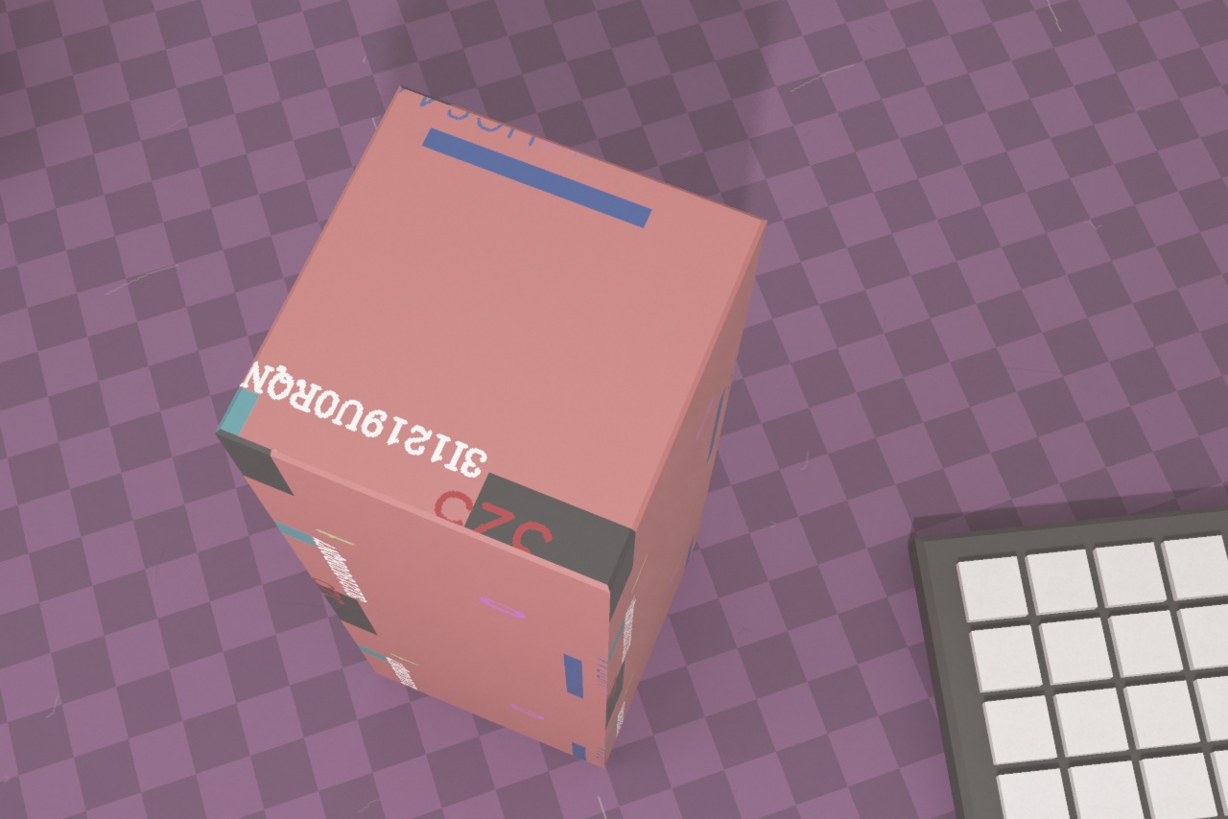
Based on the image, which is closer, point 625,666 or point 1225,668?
point 625,666

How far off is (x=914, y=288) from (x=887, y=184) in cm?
3.6

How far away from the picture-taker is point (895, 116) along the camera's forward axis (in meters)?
0.496

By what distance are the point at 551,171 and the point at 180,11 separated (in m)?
0.287

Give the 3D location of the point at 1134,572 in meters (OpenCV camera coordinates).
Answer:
(0.141, 0.044, 0.427)

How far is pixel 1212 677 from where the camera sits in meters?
0.421

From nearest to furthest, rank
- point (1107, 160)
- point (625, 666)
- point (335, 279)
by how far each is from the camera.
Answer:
point (335, 279)
point (625, 666)
point (1107, 160)

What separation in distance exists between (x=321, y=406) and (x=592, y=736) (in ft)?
0.515

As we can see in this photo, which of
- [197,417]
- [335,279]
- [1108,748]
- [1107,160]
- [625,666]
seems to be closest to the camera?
[335,279]

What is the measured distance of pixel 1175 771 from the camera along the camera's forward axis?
1.341 ft

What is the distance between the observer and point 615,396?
25.1cm

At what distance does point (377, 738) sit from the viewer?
42.6cm

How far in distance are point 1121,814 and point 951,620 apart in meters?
0.065

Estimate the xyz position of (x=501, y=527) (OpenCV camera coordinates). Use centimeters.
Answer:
(-1.7, 1.8, 24.3)

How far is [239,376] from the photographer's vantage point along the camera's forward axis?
0.463 metres

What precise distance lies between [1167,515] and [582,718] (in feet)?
0.596

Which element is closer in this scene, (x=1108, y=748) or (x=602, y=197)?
(x=602, y=197)

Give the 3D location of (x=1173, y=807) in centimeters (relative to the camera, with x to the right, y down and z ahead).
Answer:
(14.4, 10.2, 40.6)

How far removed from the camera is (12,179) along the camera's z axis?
48.5 centimetres

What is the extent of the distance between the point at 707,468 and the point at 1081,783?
13.6 cm

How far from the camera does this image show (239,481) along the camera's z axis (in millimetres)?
451

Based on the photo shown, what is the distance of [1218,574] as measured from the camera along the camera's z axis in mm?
427

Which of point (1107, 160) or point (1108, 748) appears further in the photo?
point (1107, 160)
